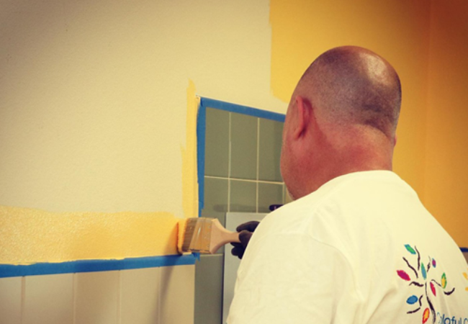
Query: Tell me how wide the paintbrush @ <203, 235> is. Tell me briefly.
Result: I'd estimate 0.07m.
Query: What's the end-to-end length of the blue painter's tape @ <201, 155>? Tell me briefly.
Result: Around 0.25m, longest side.
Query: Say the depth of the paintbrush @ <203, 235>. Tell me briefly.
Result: The camera is 1.75m from the paintbrush @ <203, 235>.
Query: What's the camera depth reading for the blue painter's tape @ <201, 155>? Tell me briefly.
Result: Approximately 1.84m.
